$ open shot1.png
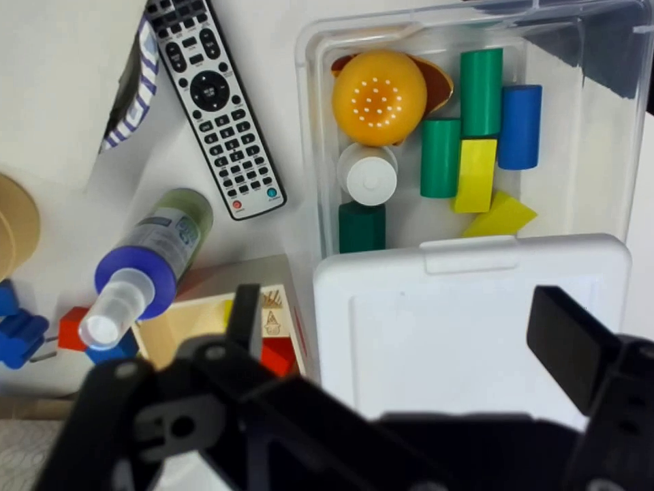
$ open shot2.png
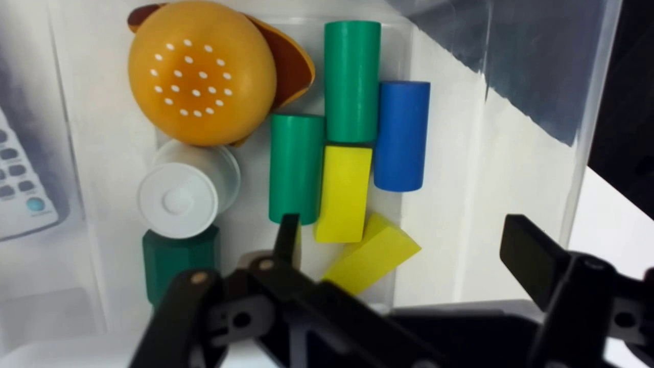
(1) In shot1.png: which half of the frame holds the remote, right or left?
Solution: left
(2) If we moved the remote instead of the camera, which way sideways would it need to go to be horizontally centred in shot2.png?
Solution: right
